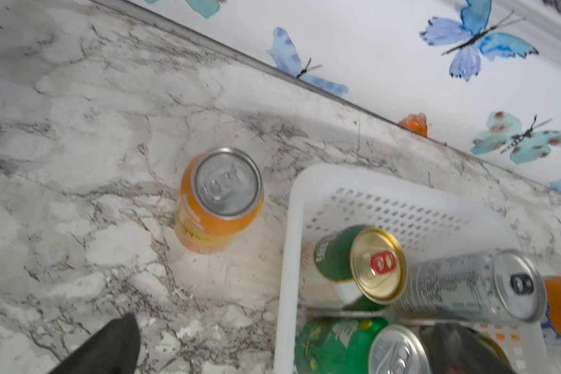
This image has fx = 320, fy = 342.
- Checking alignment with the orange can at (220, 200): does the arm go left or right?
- Left.
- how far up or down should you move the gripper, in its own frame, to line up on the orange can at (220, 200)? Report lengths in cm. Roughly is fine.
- Down by 4 cm.
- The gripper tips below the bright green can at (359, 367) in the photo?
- No.
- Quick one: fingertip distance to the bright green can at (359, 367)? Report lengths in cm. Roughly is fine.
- ~16 cm.
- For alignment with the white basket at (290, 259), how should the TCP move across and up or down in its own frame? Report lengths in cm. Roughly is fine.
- Right by 1 cm / down by 9 cm.
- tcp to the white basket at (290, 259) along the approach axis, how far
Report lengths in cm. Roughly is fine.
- ~12 cm.
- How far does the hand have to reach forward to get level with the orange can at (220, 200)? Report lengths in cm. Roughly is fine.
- ~13 cm.
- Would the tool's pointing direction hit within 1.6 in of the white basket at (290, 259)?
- No.
